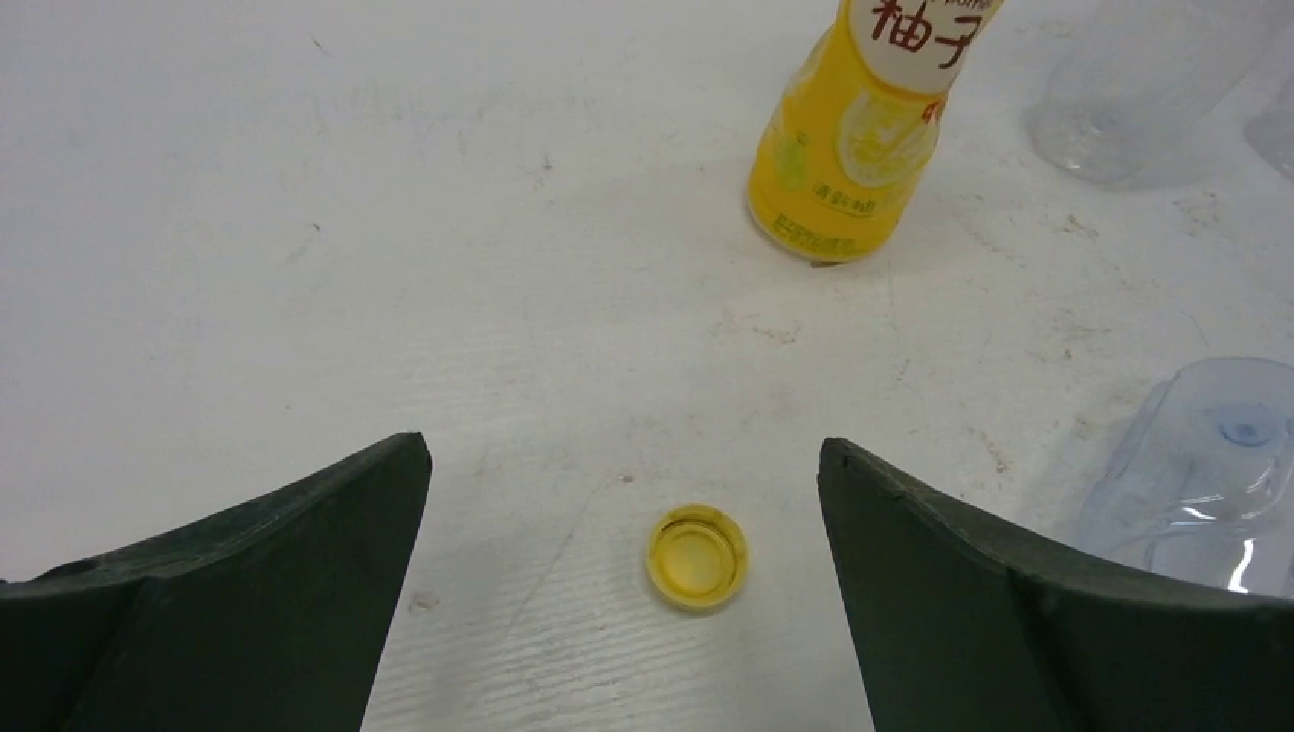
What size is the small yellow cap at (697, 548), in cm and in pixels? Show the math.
Physical size ≈ 3.1 cm
Endpoints: (697, 505), (697, 610)
Size in pixels = 610 − 505 = 105 px
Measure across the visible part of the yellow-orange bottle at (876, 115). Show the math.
Physical size ≈ 5.1 cm
Endpoints: (795, 76), (934, 143)
Size in pixels = √((934 − 795)² + (143 − 76)²) = 154 px
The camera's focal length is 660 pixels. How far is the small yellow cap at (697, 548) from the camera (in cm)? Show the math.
Distance from the camera = focal length × physical size / size in pixels = 660 × 3.1 / 105 = 19.5 cm
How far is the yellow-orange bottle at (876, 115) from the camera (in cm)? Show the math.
Distance from the camera = focal length × physical size / size in pixels = 660 × 5.1 / 154 = 21.9 cm
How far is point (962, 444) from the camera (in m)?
0.234
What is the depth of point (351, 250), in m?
0.253
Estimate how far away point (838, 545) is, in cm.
13.3
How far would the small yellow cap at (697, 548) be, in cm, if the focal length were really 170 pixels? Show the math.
Distance from the camera = focal length × physical size / size in pixels = 170 × 3.1 / 105 = 5.0 cm
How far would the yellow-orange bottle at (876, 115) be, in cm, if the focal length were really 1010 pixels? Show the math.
Distance from the camera = focal length × physical size / size in pixels = 1010 × 5.1 / 154 = 33.4 cm
